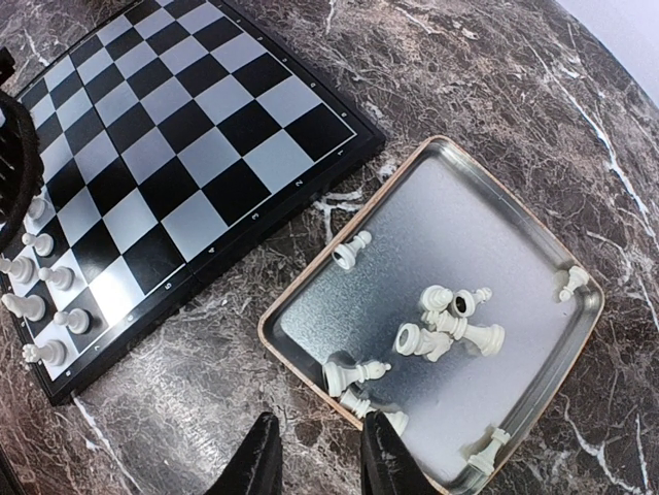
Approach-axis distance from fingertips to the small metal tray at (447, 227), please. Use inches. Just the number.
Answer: 5.3
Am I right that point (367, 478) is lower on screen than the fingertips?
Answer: Yes
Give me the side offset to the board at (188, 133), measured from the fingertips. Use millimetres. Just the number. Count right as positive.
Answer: -87
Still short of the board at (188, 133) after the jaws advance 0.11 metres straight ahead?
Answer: Yes
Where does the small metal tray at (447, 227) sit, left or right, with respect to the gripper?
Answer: right
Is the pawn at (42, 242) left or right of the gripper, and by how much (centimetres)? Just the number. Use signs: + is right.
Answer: -18.9
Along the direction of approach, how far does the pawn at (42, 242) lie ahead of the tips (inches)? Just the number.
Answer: 4.3
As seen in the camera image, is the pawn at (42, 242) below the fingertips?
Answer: No
